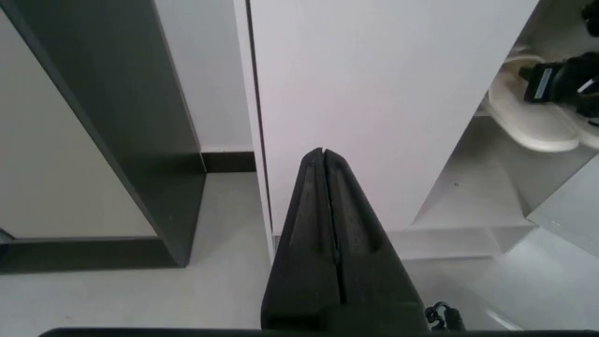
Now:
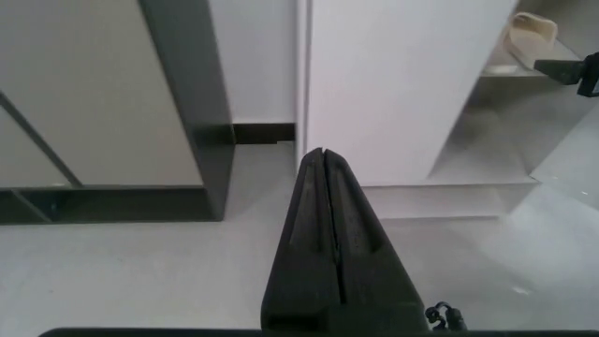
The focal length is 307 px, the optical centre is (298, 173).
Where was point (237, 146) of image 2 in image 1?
[208, 175]
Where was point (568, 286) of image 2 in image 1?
out of view
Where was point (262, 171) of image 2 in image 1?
[234, 205]
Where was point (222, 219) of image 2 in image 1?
[187, 264]
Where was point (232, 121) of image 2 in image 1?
[201, 150]
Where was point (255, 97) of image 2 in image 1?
[225, 125]
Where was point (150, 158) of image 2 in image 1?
[91, 211]
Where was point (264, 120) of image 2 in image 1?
[237, 147]
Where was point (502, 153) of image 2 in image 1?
[497, 189]
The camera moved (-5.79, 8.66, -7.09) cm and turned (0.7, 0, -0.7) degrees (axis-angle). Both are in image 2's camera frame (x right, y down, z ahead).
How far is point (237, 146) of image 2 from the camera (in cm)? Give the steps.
Same point in image 1: (208, 175)
Lens distortion: small
Without the rotation = (208, 175) rotated by (-0.7, 0, 0.7) degrees = (208, 178)
Disparity in y = 178 - 146 = 32 px
Pixels from centre = 178 - 173 = 5 px
Depth = (focal length * move down - pixels from centre * move ahead) / disparity = (307 * 8.66 - 5 * (-7.09)) / 32 = (2658.62 - (-35.45)) / 32 = 2694.07 / 32 = 84.2 cm
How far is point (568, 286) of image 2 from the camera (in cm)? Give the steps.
Same point in image 1: out of view, so can't triangulate
Estimated depth: about 62.2 cm
